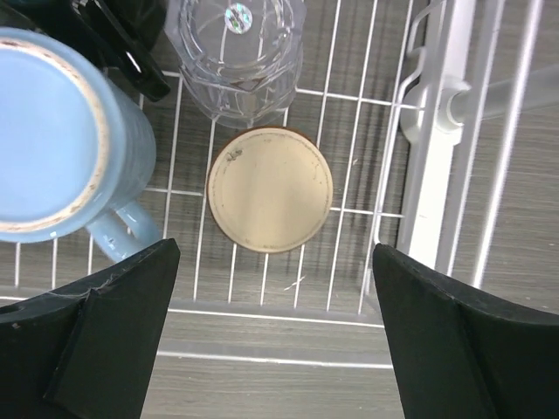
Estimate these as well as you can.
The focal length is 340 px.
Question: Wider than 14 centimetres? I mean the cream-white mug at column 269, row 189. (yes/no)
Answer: no

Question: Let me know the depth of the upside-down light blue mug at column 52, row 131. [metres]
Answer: 0.162 metres

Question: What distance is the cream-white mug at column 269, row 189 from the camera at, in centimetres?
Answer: 17.3 centimetres

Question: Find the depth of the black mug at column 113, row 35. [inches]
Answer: 6.9 inches

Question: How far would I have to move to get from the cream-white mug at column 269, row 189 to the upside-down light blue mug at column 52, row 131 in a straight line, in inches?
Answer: 4.2 inches

